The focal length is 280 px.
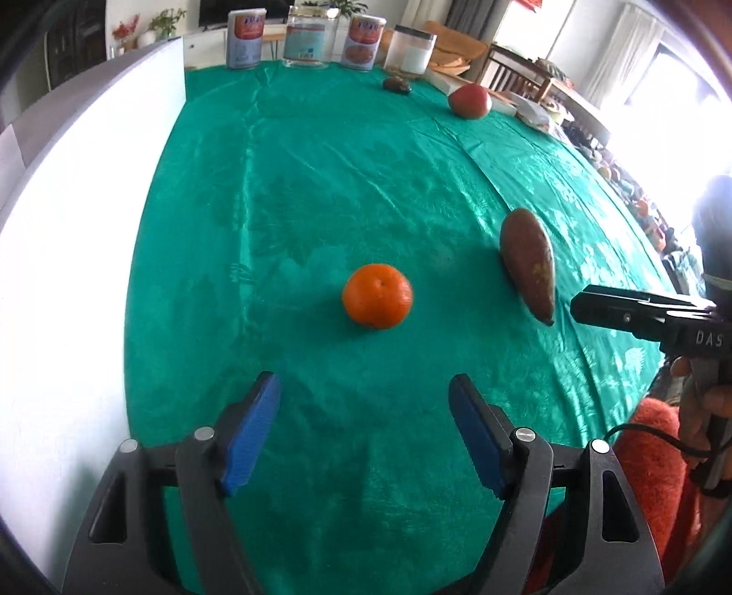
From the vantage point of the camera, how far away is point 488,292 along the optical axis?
0.601 feet

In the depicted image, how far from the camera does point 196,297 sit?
13.6 centimetres

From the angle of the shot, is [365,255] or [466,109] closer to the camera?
[365,255]

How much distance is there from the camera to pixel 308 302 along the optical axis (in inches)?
5.90

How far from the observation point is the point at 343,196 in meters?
0.198

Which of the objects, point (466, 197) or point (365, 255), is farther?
point (466, 197)

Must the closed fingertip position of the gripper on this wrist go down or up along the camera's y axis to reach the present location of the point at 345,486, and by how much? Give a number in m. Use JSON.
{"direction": "down", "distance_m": 0.048}

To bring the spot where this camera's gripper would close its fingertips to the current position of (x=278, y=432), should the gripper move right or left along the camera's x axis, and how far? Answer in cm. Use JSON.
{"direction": "left", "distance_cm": 3.8}

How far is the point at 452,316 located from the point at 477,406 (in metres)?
0.083

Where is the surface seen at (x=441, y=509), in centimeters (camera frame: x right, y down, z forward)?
(3.9, 10.2, 10.9)

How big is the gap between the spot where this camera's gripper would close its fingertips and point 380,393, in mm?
14

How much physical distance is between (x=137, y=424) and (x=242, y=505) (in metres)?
0.064

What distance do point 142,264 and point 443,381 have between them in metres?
0.193

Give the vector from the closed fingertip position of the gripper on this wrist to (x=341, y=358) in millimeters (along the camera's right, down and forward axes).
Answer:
(-10, -7, 8)

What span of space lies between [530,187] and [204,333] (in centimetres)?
37.9

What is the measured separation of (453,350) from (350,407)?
67 mm

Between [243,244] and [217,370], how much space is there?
3.10 inches

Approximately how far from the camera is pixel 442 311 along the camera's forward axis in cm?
16.6

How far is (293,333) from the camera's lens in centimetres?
13.9

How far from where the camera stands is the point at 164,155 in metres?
0.189

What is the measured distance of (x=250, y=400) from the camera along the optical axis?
9.1 centimetres

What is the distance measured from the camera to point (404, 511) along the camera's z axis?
0.106 metres

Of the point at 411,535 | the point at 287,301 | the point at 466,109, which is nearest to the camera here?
the point at 411,535

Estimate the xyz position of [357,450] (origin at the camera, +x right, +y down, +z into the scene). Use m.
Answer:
(-0.003, 0.068, 0.118)

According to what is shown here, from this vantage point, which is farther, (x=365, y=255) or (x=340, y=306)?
(x=365, y=255)

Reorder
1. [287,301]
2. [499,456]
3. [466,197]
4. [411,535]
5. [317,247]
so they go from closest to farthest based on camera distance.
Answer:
[499,456] < [411,535] < [287,301] < [317,247] < [466,197]

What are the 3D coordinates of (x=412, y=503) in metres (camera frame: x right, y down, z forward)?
(0.024, 0.096, 0.109)
